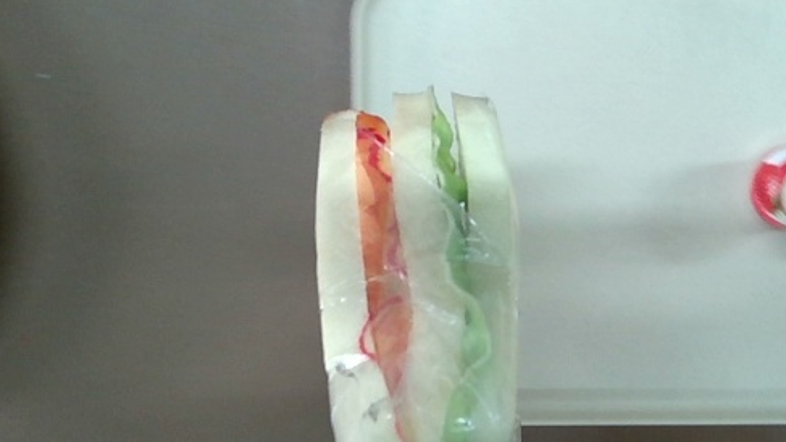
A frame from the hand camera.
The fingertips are 20.4 cm off the table.
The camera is 35.7 cm above the table.
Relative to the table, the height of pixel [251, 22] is 0.0 cm.
